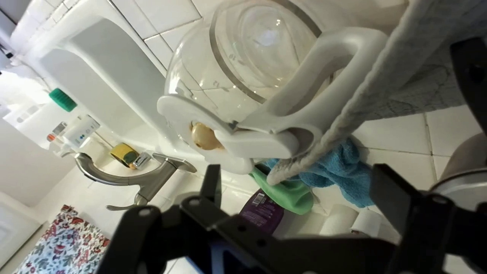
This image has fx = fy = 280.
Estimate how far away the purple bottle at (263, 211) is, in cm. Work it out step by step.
Actual span ≈ 8.7 cm
Edge pixels: (248, 200), (279, 222)
Span in pixels = sqrt((279 - 248)^2 + (222 - 200)^2) = 38 px
Distance = focal length * actual span / span in pixels = 280 * 8.7 / 38 = 64.1 cm
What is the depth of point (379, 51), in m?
0.19
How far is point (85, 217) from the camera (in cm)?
109.8
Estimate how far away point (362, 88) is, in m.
0.14
